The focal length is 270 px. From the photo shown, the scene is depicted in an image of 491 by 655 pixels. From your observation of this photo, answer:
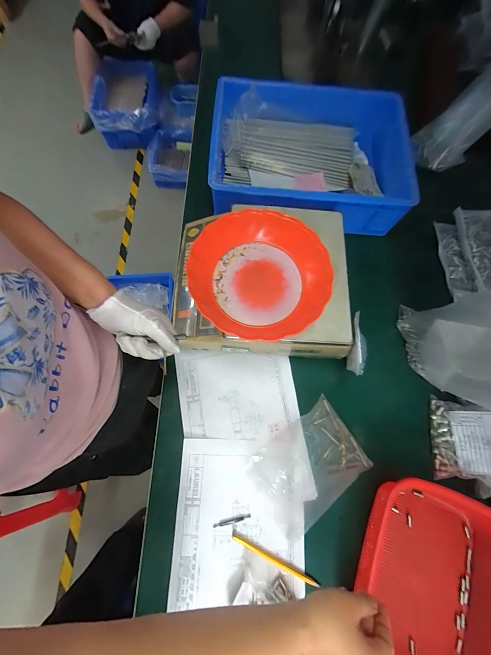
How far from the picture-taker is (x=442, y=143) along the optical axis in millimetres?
598

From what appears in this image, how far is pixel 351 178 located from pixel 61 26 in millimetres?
1643

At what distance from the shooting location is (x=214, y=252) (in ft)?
1.400

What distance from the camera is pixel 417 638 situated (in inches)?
15.23

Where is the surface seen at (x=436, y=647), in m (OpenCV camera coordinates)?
(0.277, 0.463, 0.384)

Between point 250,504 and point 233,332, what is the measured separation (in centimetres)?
29.9

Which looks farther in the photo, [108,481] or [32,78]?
[32,78]

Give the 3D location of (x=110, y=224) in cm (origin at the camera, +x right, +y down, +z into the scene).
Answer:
(-67.9, -52.0, 133.4)

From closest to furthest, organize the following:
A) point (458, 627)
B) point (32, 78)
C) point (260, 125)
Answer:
1. point (458, 627)
2. point (260, 125)
3. point (32, 78)

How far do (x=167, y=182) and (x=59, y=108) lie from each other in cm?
77.9

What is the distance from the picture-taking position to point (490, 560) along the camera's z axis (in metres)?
0.405

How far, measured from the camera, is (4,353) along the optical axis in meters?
0.197

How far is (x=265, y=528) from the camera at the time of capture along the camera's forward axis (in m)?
0.436

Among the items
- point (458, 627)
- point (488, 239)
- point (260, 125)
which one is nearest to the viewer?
point (458, 627)

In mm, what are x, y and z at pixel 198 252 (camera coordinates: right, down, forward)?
(-72, -115, 406)

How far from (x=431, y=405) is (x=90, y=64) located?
169.5 cm

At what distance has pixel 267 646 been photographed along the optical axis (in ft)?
0.768

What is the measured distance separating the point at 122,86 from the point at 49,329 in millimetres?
1471

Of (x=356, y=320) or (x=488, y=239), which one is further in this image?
(x=488, y=239)

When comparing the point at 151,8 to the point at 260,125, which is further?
the point at 151,8

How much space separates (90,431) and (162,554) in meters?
0.231

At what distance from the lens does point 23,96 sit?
4.554 ft

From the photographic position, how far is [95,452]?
394mm
